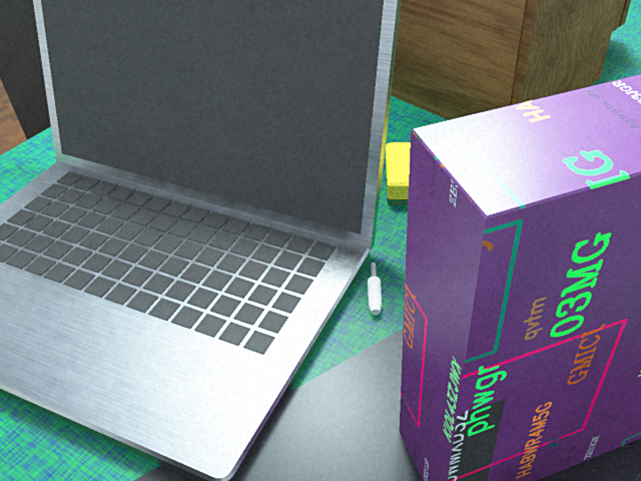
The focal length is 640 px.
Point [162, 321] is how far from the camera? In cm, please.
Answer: Approximately 44.4 cm.
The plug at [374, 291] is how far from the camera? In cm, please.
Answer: Approximately 45.6 cm.
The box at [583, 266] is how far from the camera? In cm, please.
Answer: Approximately 23.4 cm.
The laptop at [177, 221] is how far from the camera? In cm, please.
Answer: Approximately 52.2 cm.
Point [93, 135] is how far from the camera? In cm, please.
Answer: Approximately 56.4 cm.
